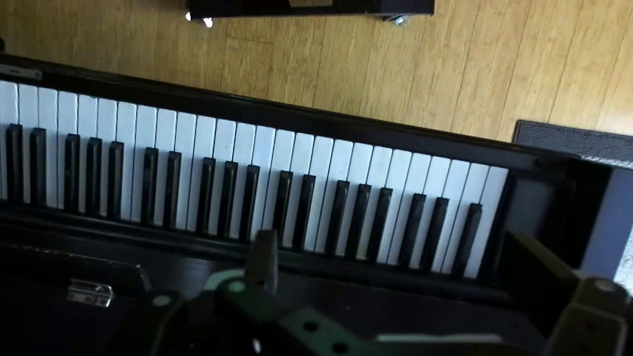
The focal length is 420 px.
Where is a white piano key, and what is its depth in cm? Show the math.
Pixel: (498, 172)
Endpoints: (467, 276), (499, 167)
Size in pixels = √((499 − 467)² + (276 − 167)²) = 114 px
Real size ≈ 14.2 cm
Distance from the camera = focal length × real size / size in pixels = 420 × 14.2 / 114 = 52.3 cm
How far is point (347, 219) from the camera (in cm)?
51.6
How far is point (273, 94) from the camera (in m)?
1.19
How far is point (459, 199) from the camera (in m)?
0.51
